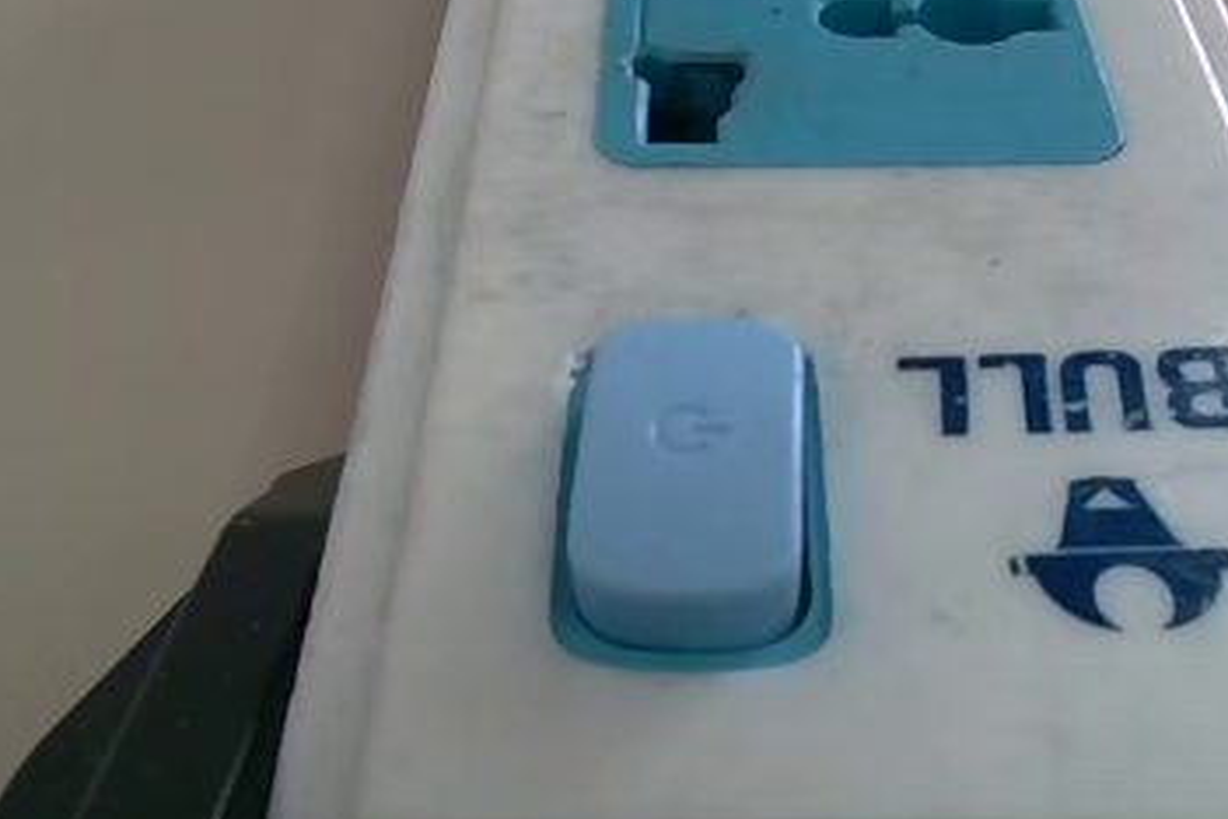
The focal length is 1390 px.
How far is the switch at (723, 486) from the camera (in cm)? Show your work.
Real size ≈ 1.1 cm
Opposite edges: (572, 486), (806, 486)
Size in pixels = 806 − 572 = 234 px
Depth = focal length × real size / size in pixels = 1390 × 1.1 / 234 = 6.5 cm
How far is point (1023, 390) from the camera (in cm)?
7.2
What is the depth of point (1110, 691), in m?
0.06
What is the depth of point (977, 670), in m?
0.06
